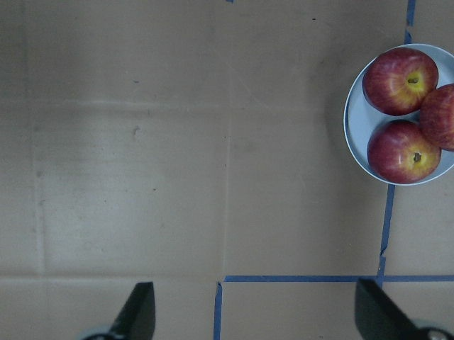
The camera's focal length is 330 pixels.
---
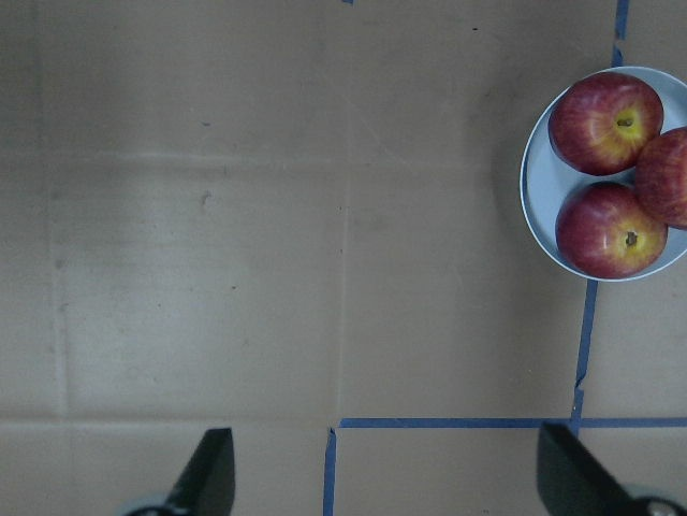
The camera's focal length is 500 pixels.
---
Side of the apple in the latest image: right.
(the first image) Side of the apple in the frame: right.
